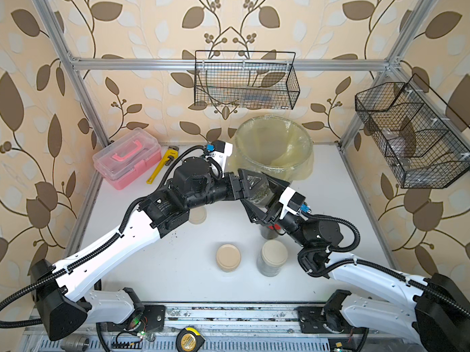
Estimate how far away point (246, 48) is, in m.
0.901
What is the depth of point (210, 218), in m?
0.975
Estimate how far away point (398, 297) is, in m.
0.460
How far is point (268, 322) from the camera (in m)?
0.761
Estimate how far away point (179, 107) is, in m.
1.099
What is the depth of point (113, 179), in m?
1.009
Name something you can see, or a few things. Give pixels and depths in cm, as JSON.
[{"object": "aluminium frame", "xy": [391, 65], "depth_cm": 90.6}, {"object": "yellow black tape measure", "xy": [189, 341], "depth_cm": 69.5}, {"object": "beige lid short jar", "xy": [228, 257], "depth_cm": 81.3}, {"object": "beige lid tall jar", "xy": [273, 253], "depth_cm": 76.0}, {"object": "metal pipe fitting", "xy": [73, 344], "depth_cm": 68.2}, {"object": "pink plastic toolbox", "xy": [122, 162], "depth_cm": 101.4}]
